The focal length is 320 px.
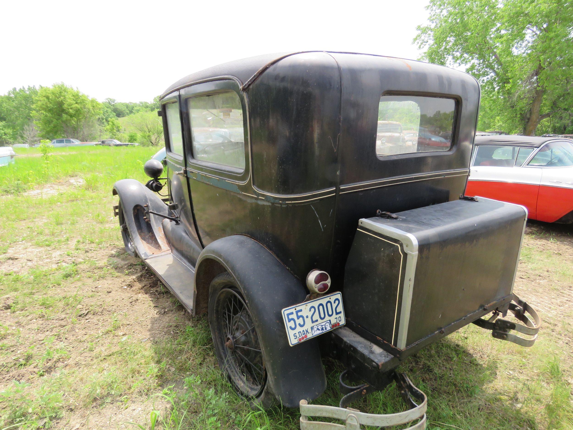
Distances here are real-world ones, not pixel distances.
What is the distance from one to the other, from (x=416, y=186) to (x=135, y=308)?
2.80 metres

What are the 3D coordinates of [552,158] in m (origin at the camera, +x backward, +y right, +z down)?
(-5.14, 4.26, -0.90)

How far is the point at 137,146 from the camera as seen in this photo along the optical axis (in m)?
29.9

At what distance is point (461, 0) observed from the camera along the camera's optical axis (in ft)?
57.1

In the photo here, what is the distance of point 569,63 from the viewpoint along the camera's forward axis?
1241cm

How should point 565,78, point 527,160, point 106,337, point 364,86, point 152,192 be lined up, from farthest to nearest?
point 565,78 > point 527,160 > point 152,192 > point 106,337 > point 364,86

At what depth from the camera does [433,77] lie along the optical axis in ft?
6.62

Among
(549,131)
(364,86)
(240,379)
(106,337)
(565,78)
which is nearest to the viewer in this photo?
(364,86)

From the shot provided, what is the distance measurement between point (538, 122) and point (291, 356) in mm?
18083

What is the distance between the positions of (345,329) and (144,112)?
211 ft

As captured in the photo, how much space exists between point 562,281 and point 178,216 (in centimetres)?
440

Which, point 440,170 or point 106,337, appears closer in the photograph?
point 440,170

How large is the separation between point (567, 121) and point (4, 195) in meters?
24.8

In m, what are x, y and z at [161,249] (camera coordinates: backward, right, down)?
(-3.67, -1.43, 0.40)

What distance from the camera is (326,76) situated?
159 cm

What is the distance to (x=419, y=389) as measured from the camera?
6.75ft

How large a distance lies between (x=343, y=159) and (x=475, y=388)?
1789 mm

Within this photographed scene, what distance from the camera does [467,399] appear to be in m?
2.08

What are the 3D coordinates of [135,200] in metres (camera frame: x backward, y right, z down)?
(-3.87, -1.82, -0.18)

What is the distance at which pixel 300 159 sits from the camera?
5.41ft

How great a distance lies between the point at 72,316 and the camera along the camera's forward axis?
9.84ft

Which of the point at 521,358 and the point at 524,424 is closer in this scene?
the point at 524,424

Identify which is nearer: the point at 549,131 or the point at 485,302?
the point at 485,302
